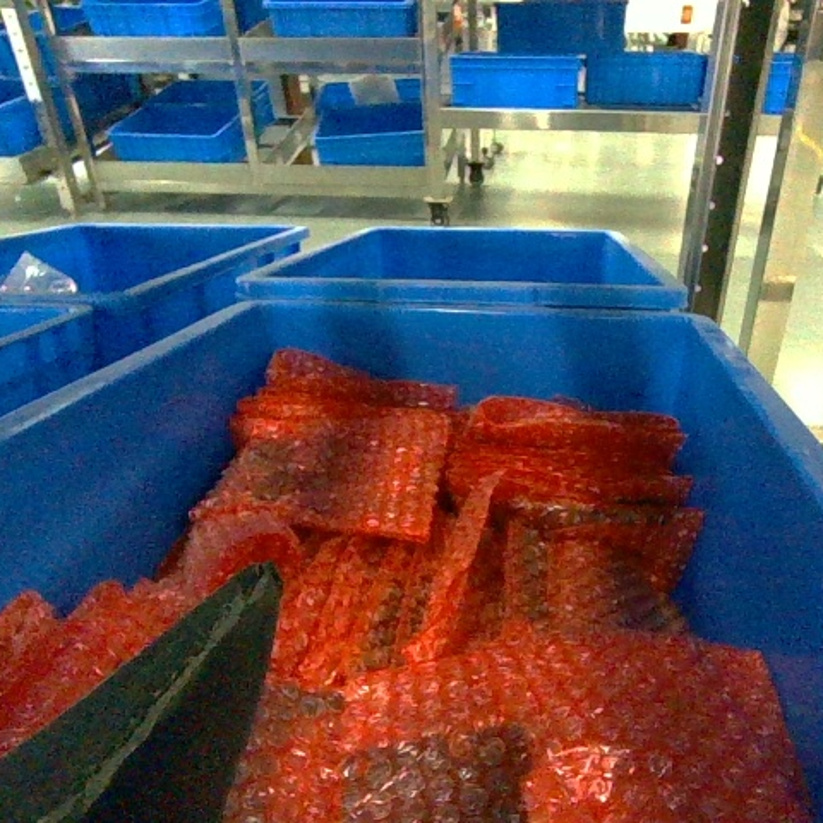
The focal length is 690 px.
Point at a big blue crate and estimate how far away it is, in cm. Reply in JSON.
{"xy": [431, 261], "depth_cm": 95.4}
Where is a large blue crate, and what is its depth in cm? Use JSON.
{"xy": [160, 258], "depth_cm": 97.6}
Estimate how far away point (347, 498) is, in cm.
38.0
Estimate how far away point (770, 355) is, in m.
0.818
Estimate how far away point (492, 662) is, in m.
0.256
